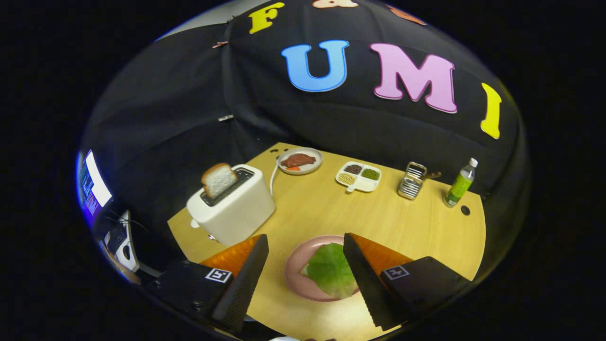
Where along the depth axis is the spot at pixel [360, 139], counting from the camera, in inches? It's 26.7 in away.
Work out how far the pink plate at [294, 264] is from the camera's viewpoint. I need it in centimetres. About 30.8 cm from the camera.
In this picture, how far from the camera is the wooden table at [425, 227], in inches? The depth is 13.6 in.
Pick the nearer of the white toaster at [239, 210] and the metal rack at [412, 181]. Going with the white toaster.
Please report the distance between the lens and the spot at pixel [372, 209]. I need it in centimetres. Looks like 44.5 cm.
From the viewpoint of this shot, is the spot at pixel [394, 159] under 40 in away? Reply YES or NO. YES
